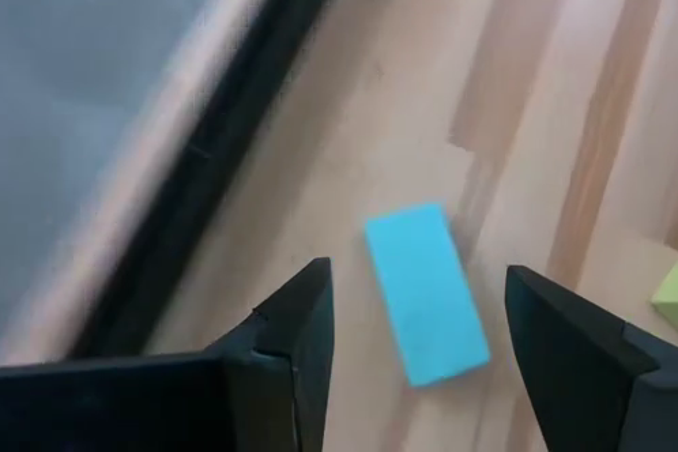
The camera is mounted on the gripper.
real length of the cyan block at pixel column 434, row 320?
6.1 cm
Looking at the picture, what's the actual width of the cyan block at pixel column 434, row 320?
2.9 cm
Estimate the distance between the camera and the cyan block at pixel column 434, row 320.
15.6 cm
